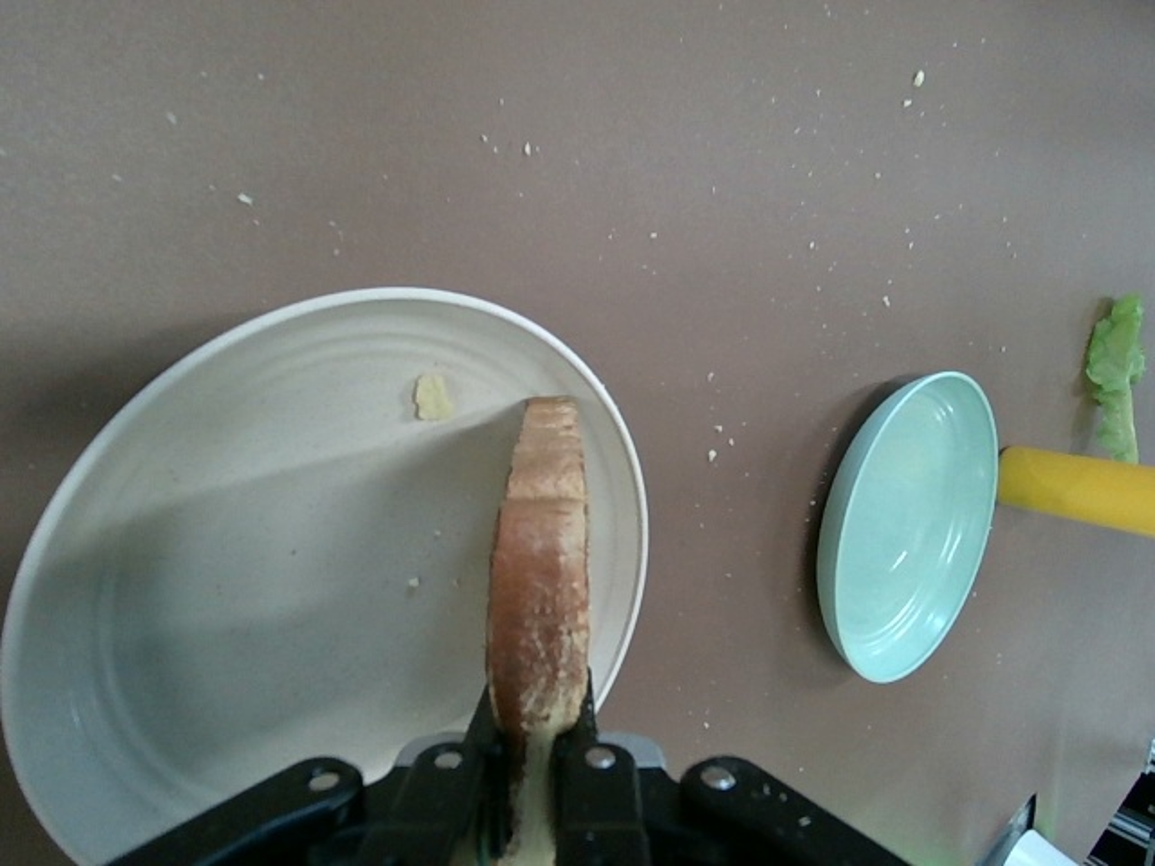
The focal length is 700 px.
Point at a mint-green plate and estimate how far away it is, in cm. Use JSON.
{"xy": [905, 525], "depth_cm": 45.4}
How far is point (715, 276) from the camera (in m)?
0.316
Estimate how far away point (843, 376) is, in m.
0.394
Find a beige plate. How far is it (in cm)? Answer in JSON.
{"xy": [235, 543], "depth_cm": 19.7}
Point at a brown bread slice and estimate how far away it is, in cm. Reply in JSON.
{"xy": [536, 576], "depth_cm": 12.3}
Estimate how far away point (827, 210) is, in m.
0.358
